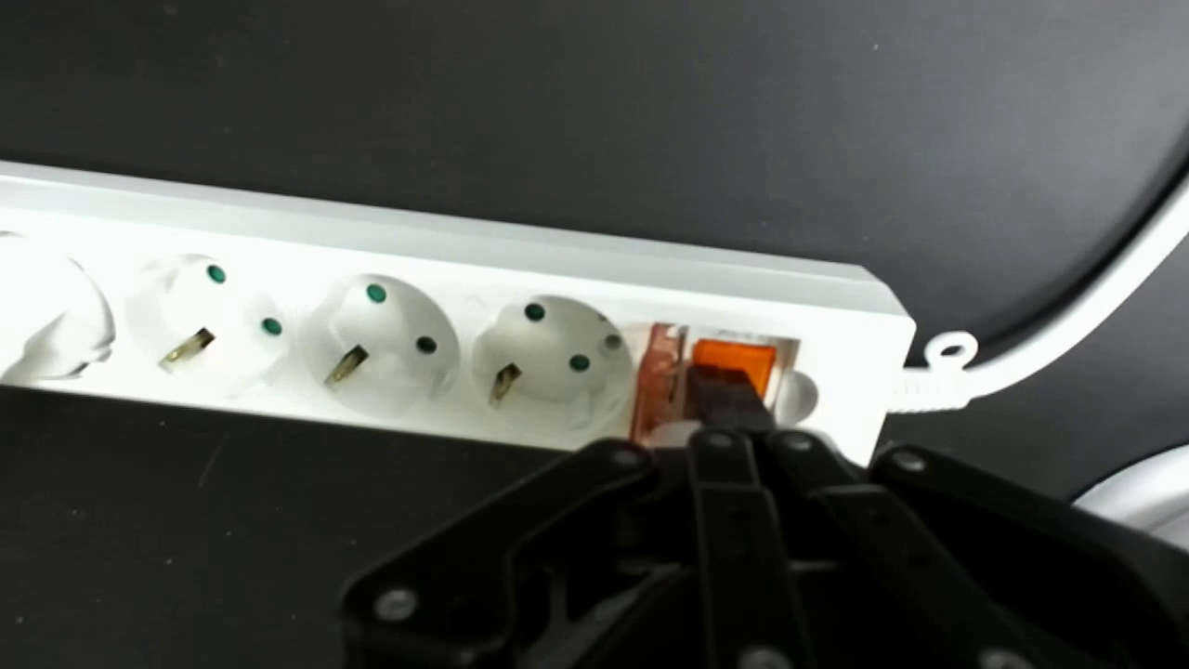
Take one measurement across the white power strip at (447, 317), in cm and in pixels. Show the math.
True size ≈ 5.9 cm
Edges: (434, 433), (460, 218)
Size in pixels = √((460 - 434)² + (433 - 218)²) = 217 px
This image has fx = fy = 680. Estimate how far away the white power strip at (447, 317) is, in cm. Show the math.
Depth = focal length × true size / size in pixels = 680 × 5.9 / 217 = 18.5 cm
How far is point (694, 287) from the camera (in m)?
0.168
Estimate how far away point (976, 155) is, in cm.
18.5
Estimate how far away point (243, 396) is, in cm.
18.6
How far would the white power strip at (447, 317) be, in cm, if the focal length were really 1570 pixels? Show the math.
Depth = focal length × true size / size in pixels = 1570 × 5.9 / 217 = 42.7 cm
